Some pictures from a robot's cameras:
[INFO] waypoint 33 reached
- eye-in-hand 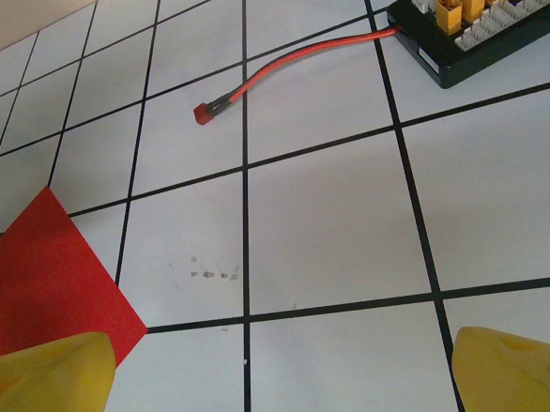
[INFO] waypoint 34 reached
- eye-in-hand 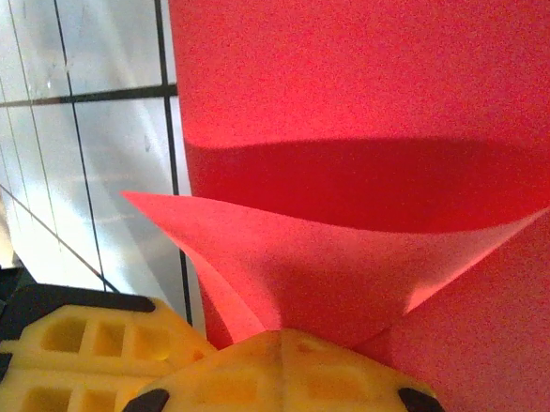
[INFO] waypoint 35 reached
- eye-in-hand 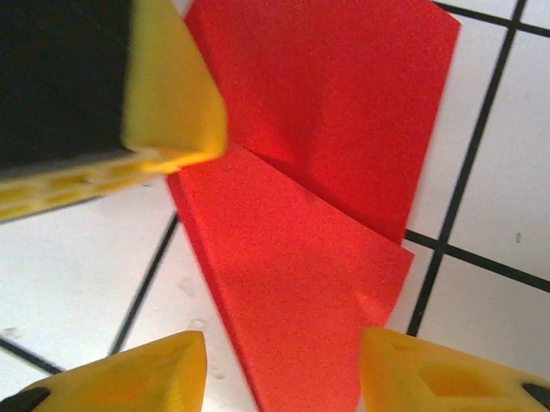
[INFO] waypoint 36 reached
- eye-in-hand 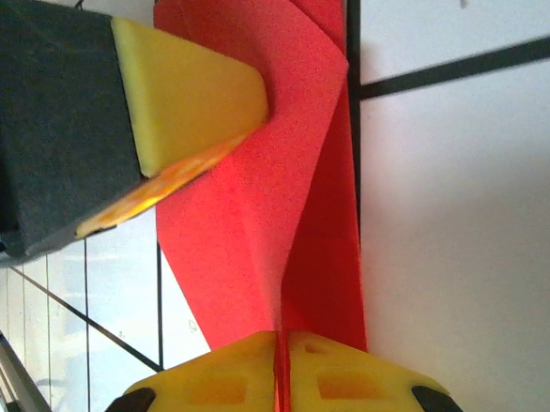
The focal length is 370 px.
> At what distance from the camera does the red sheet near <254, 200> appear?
I'd estimate 10.9 cm.
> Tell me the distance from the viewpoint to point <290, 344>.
I'd estimate 8.0 cm.
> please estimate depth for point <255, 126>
Maybe 10.0 cm.
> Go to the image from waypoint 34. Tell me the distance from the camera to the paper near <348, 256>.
It's 7.0 cm away.
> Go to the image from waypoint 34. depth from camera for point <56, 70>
Roughly 19.6 cm from the viewpoint.
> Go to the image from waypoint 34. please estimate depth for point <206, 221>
Estimated at 10.0 cm.
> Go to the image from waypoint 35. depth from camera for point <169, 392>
Close to 6.6 cm.
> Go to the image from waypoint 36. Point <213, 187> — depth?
It's roughly 12.6 cm from the lens.
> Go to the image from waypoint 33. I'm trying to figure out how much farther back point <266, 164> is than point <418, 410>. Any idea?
8.9 cm, approximately.
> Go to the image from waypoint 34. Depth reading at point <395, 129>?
Close to 6.2 cm.
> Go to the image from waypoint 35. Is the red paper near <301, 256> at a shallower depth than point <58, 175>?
no
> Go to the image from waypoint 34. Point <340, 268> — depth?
Approximately 7.3 cm.
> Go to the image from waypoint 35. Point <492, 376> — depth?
It's 6.5 cm away.
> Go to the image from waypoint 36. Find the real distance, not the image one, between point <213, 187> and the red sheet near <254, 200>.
~2.3 cm
